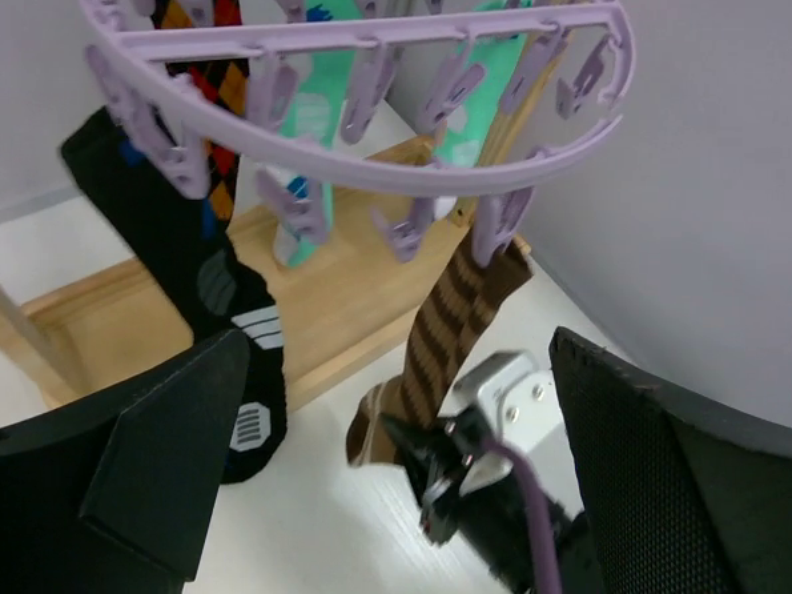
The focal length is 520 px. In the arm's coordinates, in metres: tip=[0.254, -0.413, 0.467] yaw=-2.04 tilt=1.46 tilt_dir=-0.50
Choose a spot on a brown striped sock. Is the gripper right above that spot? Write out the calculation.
Brown striped sock: pixel (457, 314)
Where the gripper would land: (303, 540)
Gap right in the picture ≈ 0.061 m
Gap up in the picture ≈ 0.080 m
Picture right, in the arm's axes = (cos(yaw), sin(yaw)) = (cos(-2.04), sin(-2.04)) = (-0.452, -0.892)
Picture up, in the arm's axes = (-sin(yaw), cos(yaw)) = (0.892, -0.452)
Move = gap right × picture right + gap up × picture up = 0.061 × (-0.452, -0.892) + 0.080 × (0.892, -0.452) = (0.044, -0.091) m
Goal = tip + move = (0.254, -0.413) + (0.044, -0.091) = (0.298, -0.504) m
Distance to move = √(0.044² + (-0.091)²) = 0.101 m
Lined up (within 0.02 m)? 0.101 ≥ 0.02, so no
